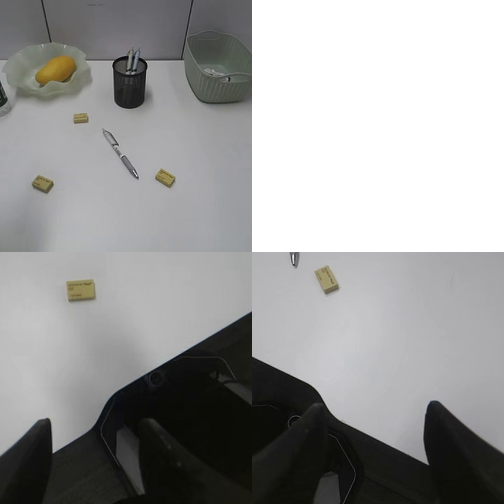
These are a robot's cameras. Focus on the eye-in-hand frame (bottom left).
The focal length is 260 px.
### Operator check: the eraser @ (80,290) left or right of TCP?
left

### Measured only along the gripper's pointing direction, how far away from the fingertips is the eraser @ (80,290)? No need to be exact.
~21 centimetres

